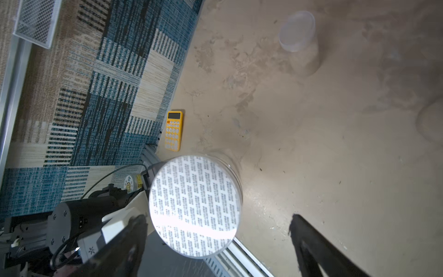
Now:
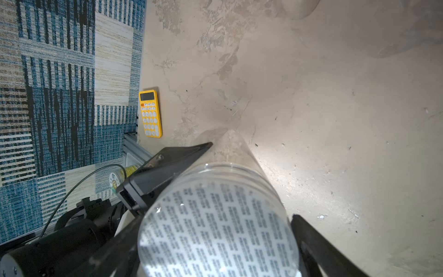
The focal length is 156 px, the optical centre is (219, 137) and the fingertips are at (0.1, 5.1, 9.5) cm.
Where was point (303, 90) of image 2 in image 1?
[303, 129]
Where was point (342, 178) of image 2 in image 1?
[333, 209]
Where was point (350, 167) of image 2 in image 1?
[339, 200]
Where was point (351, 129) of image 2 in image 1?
[341, 166]
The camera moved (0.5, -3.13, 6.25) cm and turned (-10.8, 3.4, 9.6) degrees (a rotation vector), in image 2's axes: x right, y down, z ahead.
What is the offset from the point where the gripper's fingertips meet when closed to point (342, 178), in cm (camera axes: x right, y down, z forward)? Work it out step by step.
In image 1: (333, 209)
Lens distortion: small
With the camera's turn undone = (333, 209) rotated by (10.8, -3.4, -9.6) degrees = (321, 157)
Shift in x = 321 − 342 = -21 px
Pixels from centre = 321 − 219 = 102 px
Depth = (focal length × move right − pixels from centre × move ahead) ÷ shift = (156 × 0.5 − 102 × 6.25) ÷ (-21) = (78 − 637.5) ÷ (-21) = -559.5 ÷ (-21) = 26.6 cm
Right of the camera ≈ 21.1 cm
Down from the camera ≈ 6.7 cm
Offset = (right, down, depth) − fingertips = (21.1, 6.7, 26.6) − (0.1, 5.1, 9.5) = (21.0, 1.6, 17.1) cm
Between the fingers? no
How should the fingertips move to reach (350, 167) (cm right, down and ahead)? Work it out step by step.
In image 1: (339, 200)
Lens distortion: small
With the camera's turn undone = (339, 200) rotated by (10.8, -3.4, -9.6) degrees = (326, 148)
Shift in x = 326 − 350 = -24 px
Pixels from centre = 326 − 219 = 107 px
Depth = (focal length × move right − pixels from centre × move ahead) ÷ shift = (156 × 0.5 − 107 × 6.25) ÷ (-24) = (78 − 668.75) ÷ (-24) = -590.75 ÷ (-24) = 24.6 cm
Right of the camera ≈ 20.8 cm
Down from the camera ≈ 4.5 cm
Offset = (right, down, depth) − fingertips = (20.8, 4.5, 24.6) − (0.1, 5.1, 9.5) = (20.7, -0.6, 15.1) cm
Between the fingers? no
